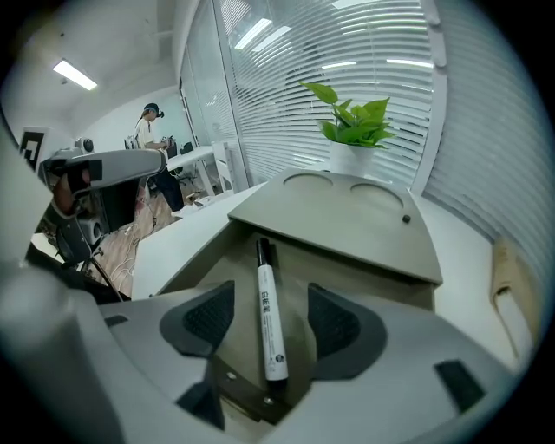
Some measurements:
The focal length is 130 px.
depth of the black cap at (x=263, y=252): 0.15 m
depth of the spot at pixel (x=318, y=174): 0.23 m
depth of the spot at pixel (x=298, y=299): 0.12 m
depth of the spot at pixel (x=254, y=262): 0.16 m
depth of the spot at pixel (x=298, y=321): 0.10 m
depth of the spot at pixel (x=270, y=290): 0.11 m
